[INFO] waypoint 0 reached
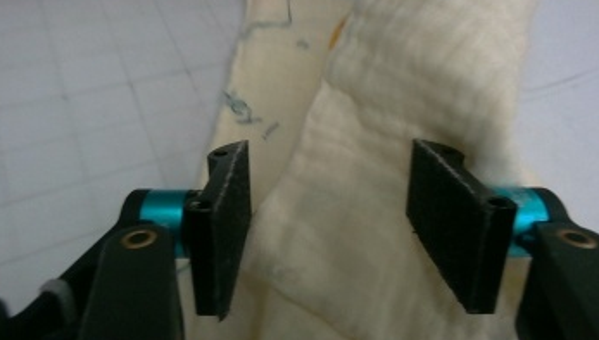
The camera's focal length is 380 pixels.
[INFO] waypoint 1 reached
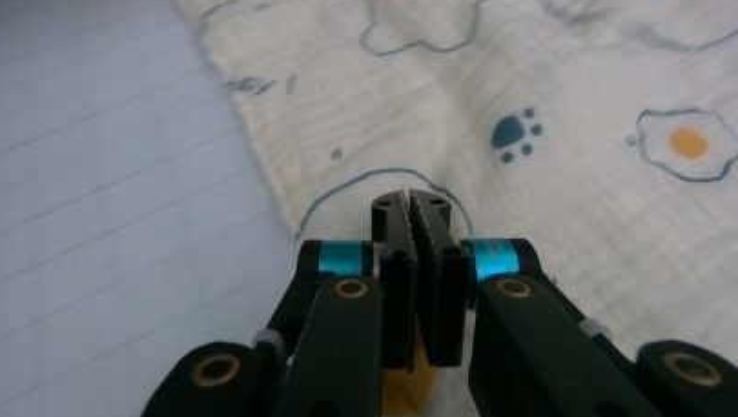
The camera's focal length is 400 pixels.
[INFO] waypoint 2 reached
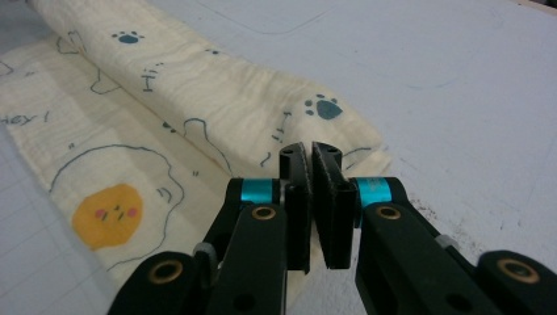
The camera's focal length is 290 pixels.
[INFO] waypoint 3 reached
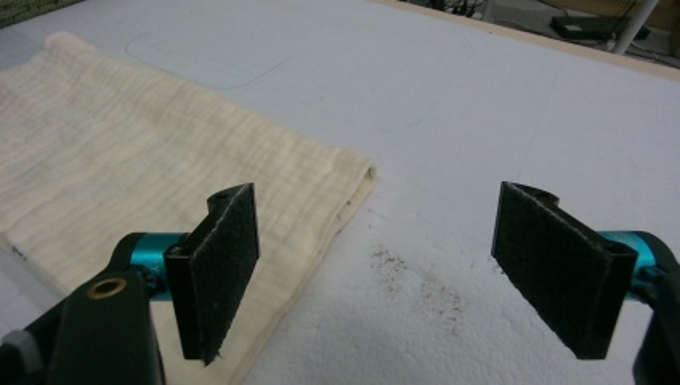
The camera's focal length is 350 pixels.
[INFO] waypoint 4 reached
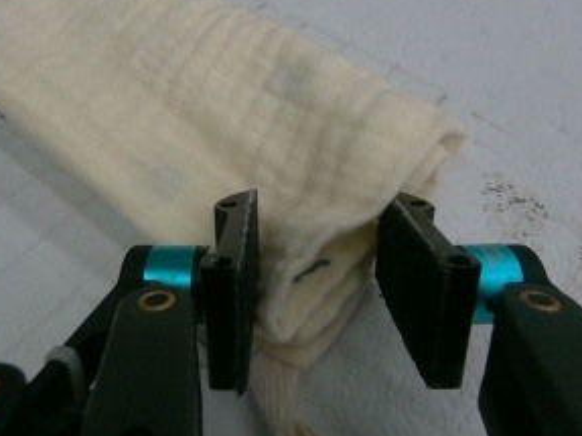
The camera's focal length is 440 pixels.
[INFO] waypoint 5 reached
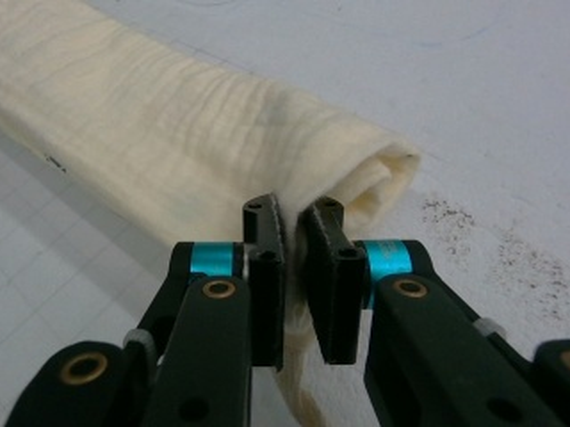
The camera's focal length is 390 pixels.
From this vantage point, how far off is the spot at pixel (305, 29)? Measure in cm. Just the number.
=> 21.3
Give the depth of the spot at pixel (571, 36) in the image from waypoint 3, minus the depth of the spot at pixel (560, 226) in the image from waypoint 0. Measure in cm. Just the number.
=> 170.0
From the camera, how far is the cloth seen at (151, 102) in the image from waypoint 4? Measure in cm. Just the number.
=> 11.0
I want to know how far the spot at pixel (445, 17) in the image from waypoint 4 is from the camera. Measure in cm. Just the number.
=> 16.4
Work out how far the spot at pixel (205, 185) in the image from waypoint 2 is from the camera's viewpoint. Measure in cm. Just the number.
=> 15.9
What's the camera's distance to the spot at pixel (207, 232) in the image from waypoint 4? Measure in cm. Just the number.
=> 9.6
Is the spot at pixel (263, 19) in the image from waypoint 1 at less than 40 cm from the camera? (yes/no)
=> Yes
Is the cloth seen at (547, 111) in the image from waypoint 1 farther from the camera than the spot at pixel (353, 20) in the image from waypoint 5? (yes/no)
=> No
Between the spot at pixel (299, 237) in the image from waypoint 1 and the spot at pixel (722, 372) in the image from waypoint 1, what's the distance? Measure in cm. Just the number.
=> 9.5
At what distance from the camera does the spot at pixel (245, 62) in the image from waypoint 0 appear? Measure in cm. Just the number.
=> 17.1
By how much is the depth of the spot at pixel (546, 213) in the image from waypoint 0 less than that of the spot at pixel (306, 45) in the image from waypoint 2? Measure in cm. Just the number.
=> 16.5
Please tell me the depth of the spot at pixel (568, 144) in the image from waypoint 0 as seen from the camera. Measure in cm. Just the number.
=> 19.3
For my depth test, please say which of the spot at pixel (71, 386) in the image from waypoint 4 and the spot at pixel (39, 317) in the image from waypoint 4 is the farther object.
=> spot at pixel (39, 317) in the image from waypoint 4
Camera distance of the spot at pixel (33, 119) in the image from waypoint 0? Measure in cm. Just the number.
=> 13.4
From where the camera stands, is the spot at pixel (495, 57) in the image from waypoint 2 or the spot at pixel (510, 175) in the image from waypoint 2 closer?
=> spot at pixel (510, 175) in the image from waypoint 2
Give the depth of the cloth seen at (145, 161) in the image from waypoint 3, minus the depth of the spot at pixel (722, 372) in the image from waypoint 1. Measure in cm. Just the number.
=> 16.2
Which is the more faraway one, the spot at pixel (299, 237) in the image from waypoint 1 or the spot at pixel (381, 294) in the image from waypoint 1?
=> spot at pixel (299, 237) in the image from waypoint 1
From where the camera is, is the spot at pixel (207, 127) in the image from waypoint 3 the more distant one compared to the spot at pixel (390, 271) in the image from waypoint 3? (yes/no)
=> Yes
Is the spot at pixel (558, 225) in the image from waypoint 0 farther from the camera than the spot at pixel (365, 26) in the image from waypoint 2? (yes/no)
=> No
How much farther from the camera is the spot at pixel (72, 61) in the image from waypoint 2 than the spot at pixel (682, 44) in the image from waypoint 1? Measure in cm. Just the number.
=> 8.8
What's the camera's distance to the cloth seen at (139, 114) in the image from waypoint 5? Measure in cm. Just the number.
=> 13.8
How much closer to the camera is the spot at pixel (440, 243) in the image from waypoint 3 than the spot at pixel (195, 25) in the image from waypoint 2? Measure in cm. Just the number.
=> 8.1
